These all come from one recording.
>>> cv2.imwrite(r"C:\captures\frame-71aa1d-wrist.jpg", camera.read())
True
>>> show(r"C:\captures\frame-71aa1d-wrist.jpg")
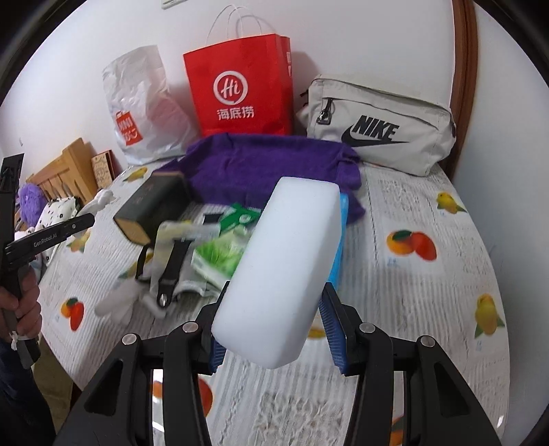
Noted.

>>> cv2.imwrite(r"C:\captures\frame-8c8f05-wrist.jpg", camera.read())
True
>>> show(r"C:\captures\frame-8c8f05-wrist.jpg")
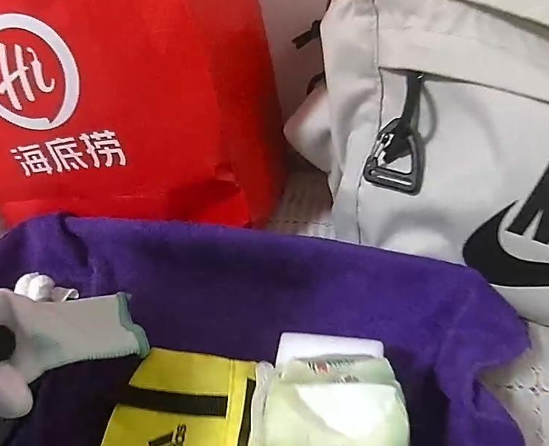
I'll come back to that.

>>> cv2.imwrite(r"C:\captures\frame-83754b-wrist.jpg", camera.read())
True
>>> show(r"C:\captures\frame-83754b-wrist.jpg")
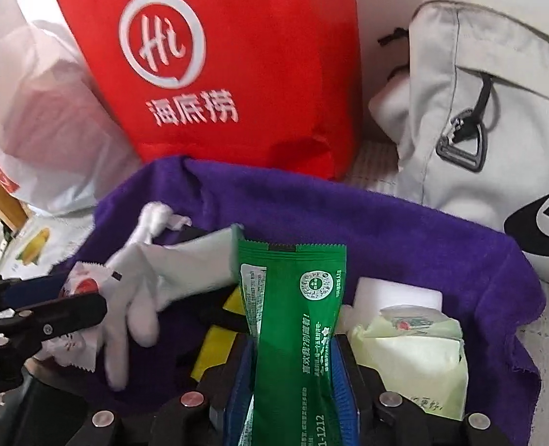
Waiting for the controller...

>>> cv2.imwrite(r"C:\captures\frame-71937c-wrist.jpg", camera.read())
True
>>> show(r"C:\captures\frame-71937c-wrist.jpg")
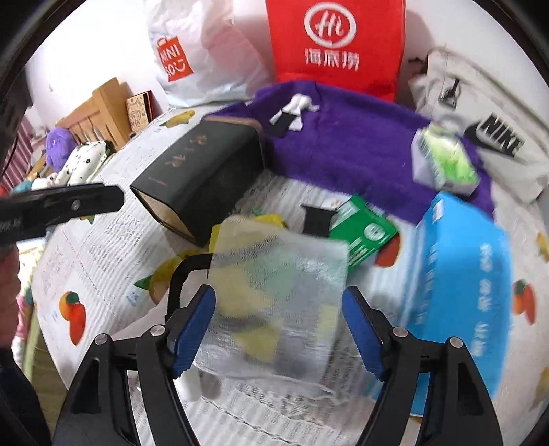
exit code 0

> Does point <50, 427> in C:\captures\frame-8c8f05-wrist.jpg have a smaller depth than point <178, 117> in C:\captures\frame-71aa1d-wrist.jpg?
Yes.
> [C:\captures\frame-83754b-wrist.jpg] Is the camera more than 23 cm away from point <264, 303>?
No.
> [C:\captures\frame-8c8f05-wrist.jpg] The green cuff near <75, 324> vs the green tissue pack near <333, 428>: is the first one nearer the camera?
No.
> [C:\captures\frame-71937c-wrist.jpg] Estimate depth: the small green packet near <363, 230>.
17.1 cm.
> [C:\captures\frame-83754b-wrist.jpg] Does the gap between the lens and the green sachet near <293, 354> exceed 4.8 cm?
Yes.
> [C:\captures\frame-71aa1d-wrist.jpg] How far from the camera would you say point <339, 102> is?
36.7 cm.
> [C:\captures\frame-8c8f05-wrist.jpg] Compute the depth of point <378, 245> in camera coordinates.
25.8 cm.
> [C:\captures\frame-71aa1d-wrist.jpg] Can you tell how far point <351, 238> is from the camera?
27.5 cm.
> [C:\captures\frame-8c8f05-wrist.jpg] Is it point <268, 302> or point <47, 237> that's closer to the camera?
Point <268, 302>.
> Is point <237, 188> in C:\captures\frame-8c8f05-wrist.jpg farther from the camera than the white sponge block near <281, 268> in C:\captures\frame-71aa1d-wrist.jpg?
Yes.
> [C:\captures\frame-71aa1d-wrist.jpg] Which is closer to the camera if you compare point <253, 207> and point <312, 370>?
Point <312, 370>.
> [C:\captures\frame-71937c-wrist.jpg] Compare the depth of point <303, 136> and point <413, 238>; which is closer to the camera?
Point <413, 238>.
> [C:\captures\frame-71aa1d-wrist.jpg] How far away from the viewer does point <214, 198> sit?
33.3 cm.
